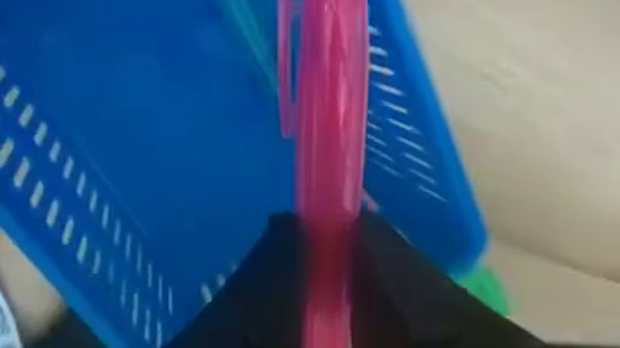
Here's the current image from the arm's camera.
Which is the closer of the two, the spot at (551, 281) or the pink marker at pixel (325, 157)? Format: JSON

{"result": "pink marker at pixel (325, 157)"}

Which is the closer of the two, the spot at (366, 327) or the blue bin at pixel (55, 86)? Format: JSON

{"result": "spot at (366, 327)"}

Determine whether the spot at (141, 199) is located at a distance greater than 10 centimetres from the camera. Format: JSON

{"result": true}

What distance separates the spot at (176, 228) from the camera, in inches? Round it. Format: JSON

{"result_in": 8}

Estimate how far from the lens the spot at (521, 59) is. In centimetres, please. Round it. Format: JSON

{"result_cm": 24}

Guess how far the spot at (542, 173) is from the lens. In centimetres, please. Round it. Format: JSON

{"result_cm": 27}

